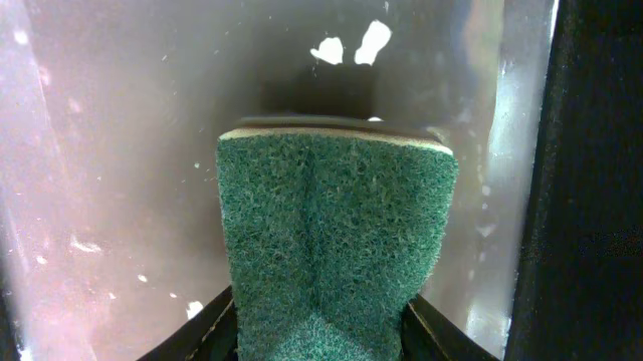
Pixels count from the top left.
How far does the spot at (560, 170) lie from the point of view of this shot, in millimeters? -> roughly 96 mm
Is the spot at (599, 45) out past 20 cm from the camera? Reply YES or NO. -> NO
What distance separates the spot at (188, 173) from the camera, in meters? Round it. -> roughly 0.10 m
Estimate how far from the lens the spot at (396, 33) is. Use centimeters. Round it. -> roughly 9 cm
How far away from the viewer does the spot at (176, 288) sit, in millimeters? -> roughly 111 mm
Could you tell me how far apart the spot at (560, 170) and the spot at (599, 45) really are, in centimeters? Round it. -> roughly 3 cm
